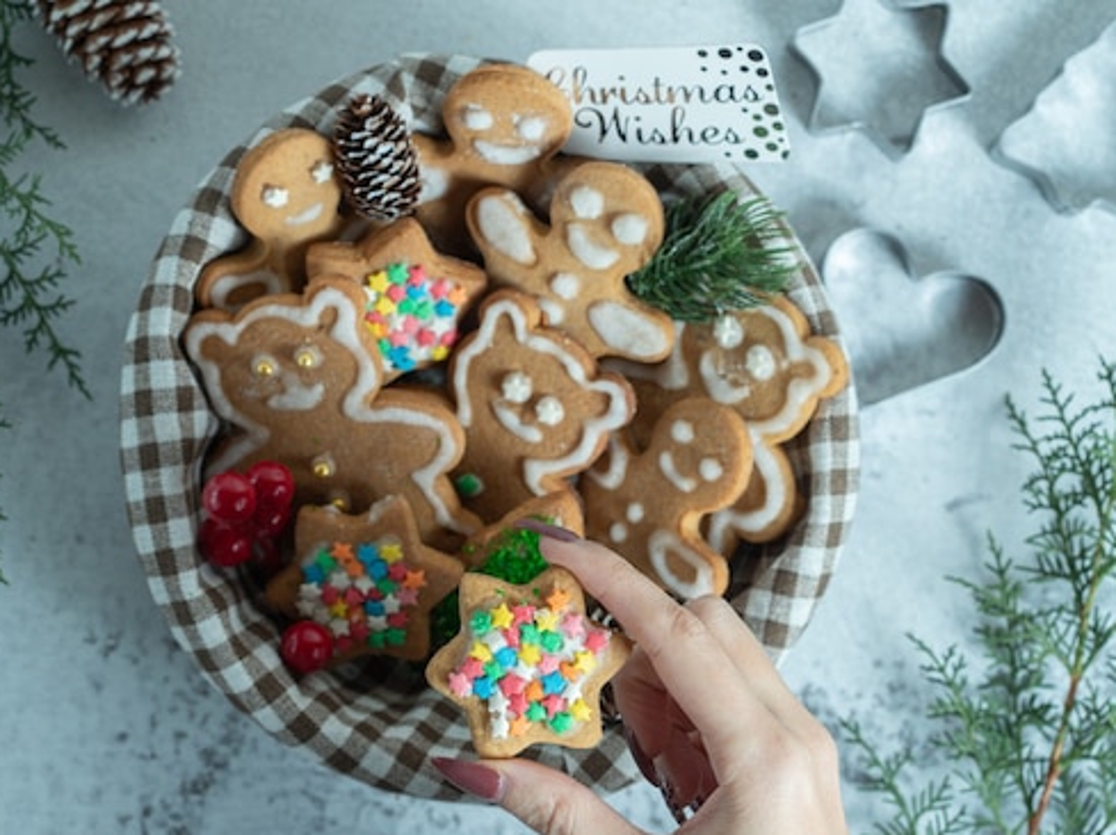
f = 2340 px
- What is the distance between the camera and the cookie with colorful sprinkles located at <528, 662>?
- Estimated at 0.696 meters.
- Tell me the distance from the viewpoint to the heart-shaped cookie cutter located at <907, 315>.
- I'd estimate 0.834 meters.
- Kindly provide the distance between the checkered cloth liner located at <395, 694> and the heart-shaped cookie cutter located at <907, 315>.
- 0.227 meters or so.
